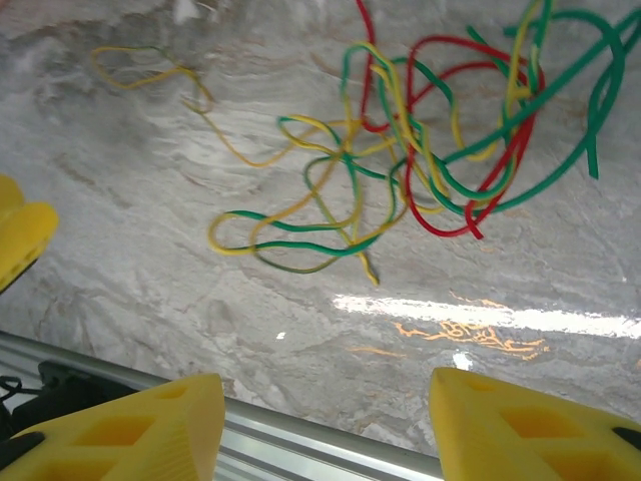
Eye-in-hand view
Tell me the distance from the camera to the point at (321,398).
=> 27.2 centimeters
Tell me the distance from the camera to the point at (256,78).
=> 23.9 centimeters
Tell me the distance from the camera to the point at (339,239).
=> 23.5 centimeters
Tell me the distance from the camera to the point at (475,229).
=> 18.1 centimeters
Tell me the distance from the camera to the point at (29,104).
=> 38.4 centimeters
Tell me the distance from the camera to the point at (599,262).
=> 16.9 centimeters
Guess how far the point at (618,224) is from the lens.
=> 16.2 centimeters
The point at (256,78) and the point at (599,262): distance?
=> 20.6 centimeters
